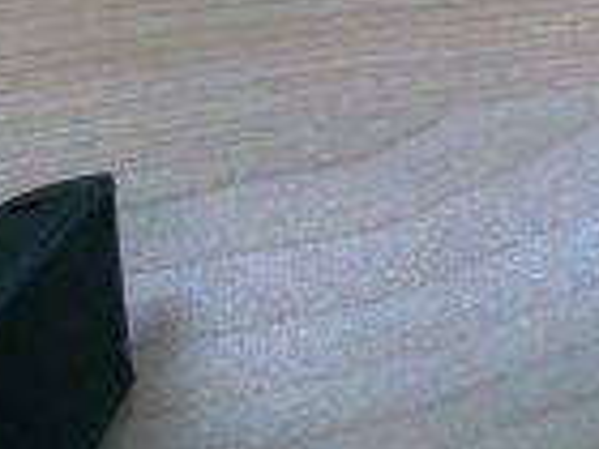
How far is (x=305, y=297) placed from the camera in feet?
0.36

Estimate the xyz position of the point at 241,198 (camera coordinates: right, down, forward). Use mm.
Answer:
(-7, -3, 115)

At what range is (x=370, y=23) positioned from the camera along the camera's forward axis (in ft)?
0.41

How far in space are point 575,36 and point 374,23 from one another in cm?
2.7

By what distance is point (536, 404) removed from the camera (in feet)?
0.33

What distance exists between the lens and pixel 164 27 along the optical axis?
128 millimetres

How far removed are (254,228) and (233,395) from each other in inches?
0.81

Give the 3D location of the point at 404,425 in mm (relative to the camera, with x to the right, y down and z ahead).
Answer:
(12, 22, 102)

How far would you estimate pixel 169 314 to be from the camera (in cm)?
10.9

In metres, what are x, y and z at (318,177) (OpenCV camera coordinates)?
(0.003, -0.006, 0.116)

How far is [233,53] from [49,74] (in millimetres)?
25

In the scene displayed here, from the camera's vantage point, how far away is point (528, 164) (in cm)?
11.5

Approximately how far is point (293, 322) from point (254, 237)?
1.2cm

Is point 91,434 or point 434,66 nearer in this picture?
point 91,434

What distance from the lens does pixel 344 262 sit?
0.364 feet

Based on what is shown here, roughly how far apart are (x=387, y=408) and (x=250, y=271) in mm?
23

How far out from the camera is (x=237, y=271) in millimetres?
111

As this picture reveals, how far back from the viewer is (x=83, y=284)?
0.08 metres
